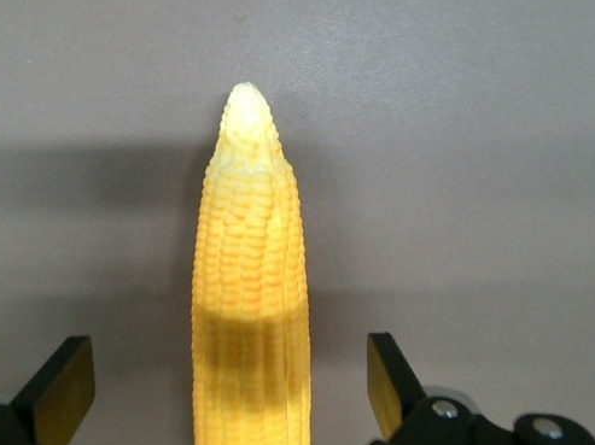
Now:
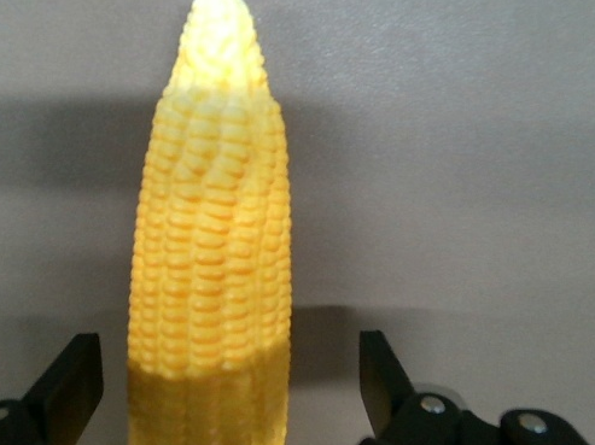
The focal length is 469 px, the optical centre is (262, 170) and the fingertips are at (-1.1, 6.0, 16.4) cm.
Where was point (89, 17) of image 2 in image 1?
[146, 102]
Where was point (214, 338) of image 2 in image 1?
[256, 333]
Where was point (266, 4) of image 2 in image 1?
[276, 89]
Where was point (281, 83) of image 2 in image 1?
[291, 137]
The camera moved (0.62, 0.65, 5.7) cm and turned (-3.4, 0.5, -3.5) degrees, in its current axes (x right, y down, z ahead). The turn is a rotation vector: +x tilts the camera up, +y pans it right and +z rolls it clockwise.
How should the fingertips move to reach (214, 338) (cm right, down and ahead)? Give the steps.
Match in image 1: (256, 333)
Lens distortion: small
With the camera's turn undone = (256, 333) rotated by (3.4, -0.5, 3.5) degrees = (243, 302)
Shift in y = 302 - 338 = -36 px
Pixels from centre = 302 - 170 = 132 px
Depth = (focal length * move down - pixels from centre * move ahead) / shift = (469 * 0.65 - 132 * 5.7) / (-36) = (304.85 - 752.4) / (-36) = -447.55 / (-36) = 12.4 cm
Right of the camera = (x - centre x) * depth / focal length = (214 - 262) * 12.4 / 469 = -1.3 cm
Down from the camera = (y - centre y) * depth / focal length = (338 - 170) * 12.4 / 469 = 4.4 cm
From the fingertips = (right, down, depth) - fingertips = (-1.3, 4.4, 12.4) - (-1.1, 6.0, 16.4) = (-0.2, -1.6, -4.0) cm
Between the fingers? no
